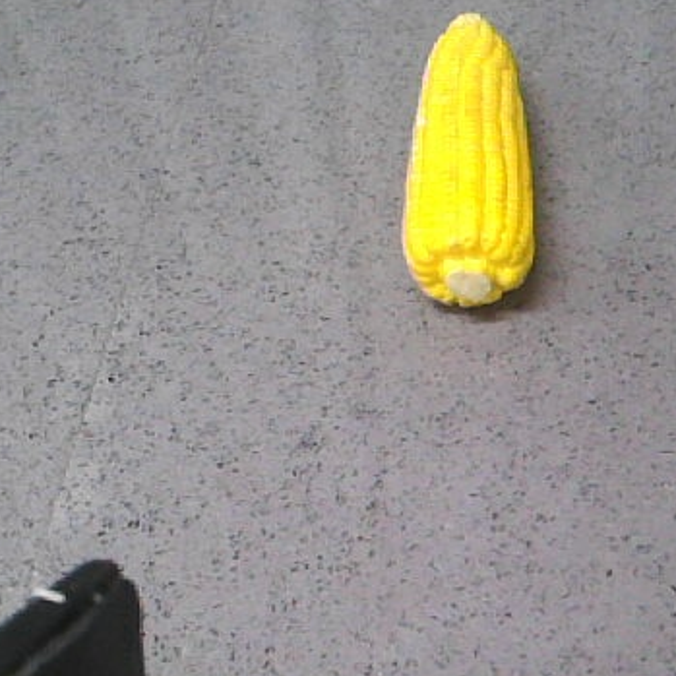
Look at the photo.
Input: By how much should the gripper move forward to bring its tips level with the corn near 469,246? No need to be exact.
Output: 10 inches.
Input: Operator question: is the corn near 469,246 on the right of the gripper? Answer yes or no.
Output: Yes.
